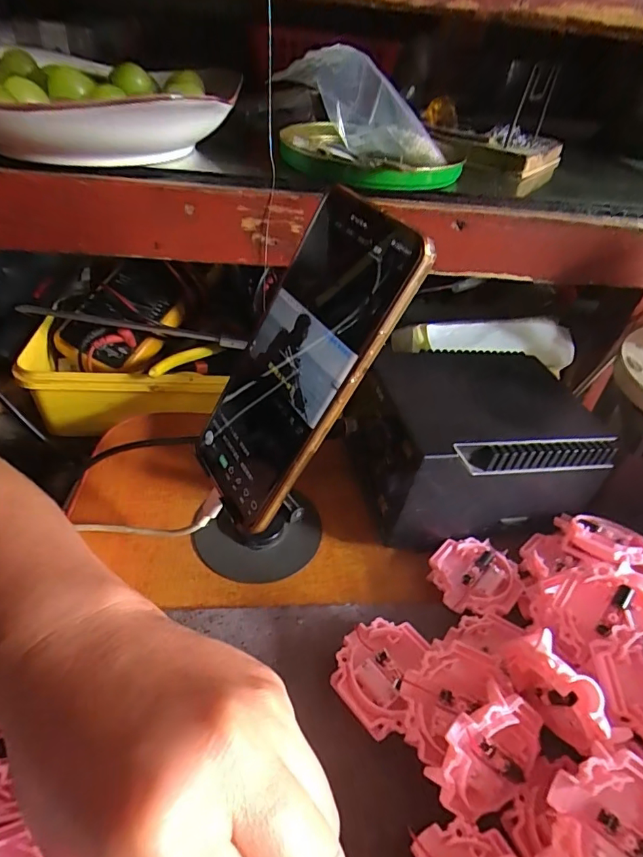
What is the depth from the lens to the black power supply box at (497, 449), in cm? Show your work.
Opposite edges: (347, 449), (617, 449)
Actual size parallel to the image plane ≈ 18.7 cm
Size in pixels = 617 - 347 = 270 px
Focal length ≈ 480 px
Distance = focal length × actual size / size in pixels = 480 × 18.7 / 270 = 33.2 cm
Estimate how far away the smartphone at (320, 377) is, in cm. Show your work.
Opposite edges: (397, 219), (223, 504)
Actual size parallel to the image plane ≈ 16.7 cm
Size in pixels = √((397 - 223)² + (504 - 219)²) = 334 px
Distance = focal length × actual size / size in pixels = 480 × 16.7 / 334 = 24.0 cm
